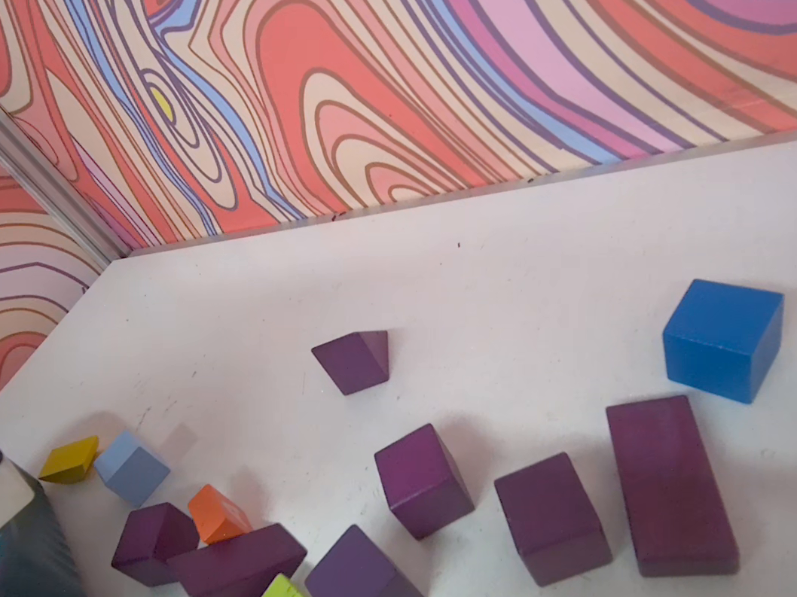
<question>If crop_x is updated from the blue cube at pixel (726, 325)'s center x to the purple cube at pixel (555, 526)'s center x, does the crop move toward the right or left?
(A) right
(B) left</question>
<answer>B</answer>
<question>Would 'it's to the left of the blue cube at pixel (726, 325)' be a correct hint for locating the purple cube at pixel (555, 526) in this photo?
(A) no
(B) yes</question>
<answer>B</answer>
